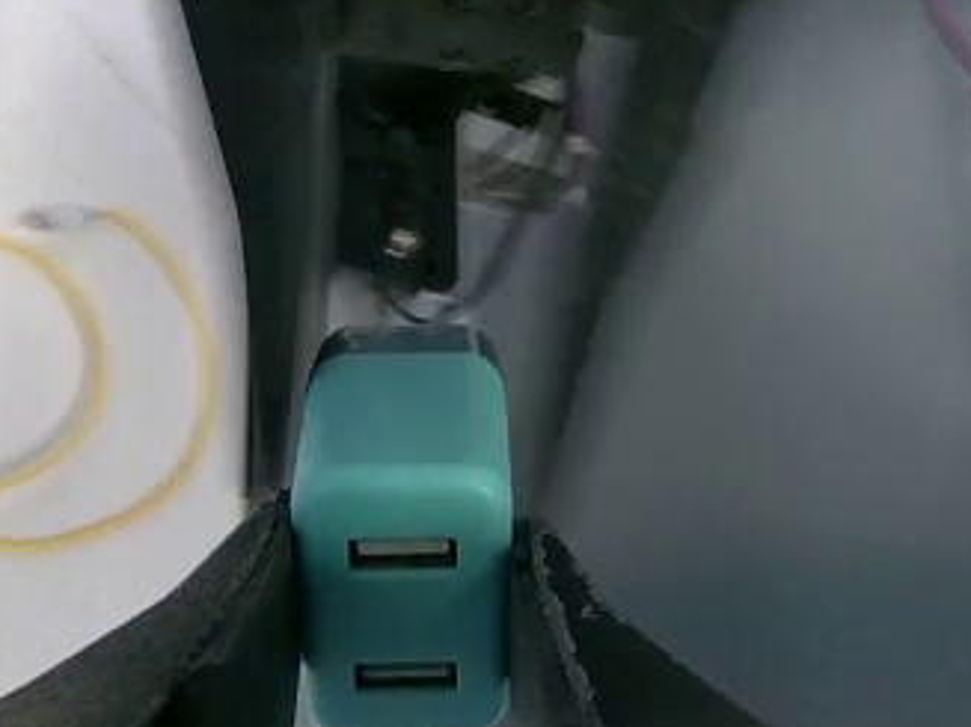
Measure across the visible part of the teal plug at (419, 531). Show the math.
Physical span ≈ 2.5 cm
Endpoints: (295, 531), (512, 531)
Apparent span = 512 - 295 = 217 px
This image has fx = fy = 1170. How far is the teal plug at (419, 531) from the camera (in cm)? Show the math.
Distance = focal length · physical span / apparent span = 1170 · 2.5 / 217 = 13.5 cm
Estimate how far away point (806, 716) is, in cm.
57.0
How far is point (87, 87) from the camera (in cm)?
46.2
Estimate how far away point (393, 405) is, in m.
0.148
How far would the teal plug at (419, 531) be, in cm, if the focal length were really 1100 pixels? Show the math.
Distance = focal length · physical span / apparent span = 1100 · 2.5 / 217 = 12.7 cm
